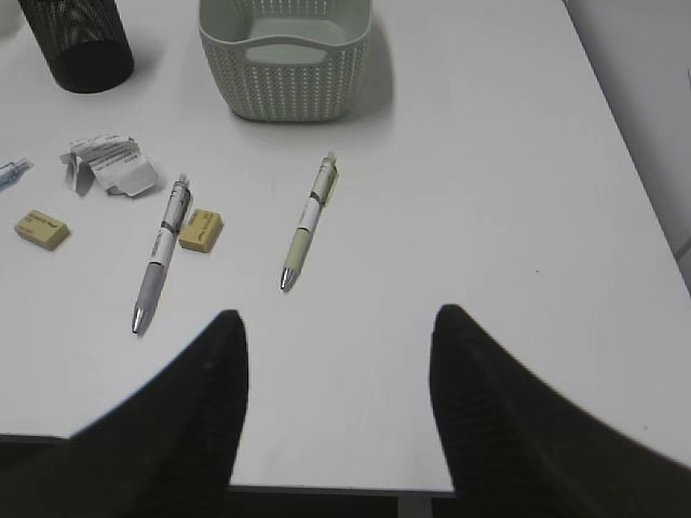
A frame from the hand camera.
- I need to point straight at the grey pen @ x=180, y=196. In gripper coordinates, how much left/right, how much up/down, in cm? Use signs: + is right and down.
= (-12.5, 7.2)
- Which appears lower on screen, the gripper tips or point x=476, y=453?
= point x=476, y=453
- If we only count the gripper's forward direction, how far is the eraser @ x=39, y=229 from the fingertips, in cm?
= 27.3
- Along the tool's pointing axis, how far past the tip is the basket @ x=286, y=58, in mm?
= 386
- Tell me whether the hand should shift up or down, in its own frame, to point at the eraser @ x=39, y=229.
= down
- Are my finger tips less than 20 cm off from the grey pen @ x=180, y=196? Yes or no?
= no
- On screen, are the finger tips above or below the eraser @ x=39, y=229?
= below
